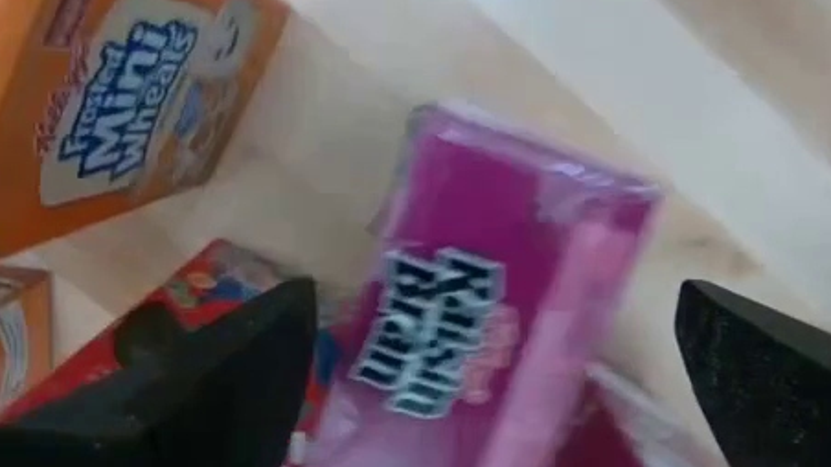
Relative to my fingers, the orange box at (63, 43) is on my left.
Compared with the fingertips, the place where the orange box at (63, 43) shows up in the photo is higher.
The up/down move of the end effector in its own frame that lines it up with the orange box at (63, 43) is 4.6cm up.
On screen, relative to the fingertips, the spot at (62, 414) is lower.
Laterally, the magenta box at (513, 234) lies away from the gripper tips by 0.2cm to the right.
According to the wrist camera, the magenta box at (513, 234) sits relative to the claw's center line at 1.5cm up.
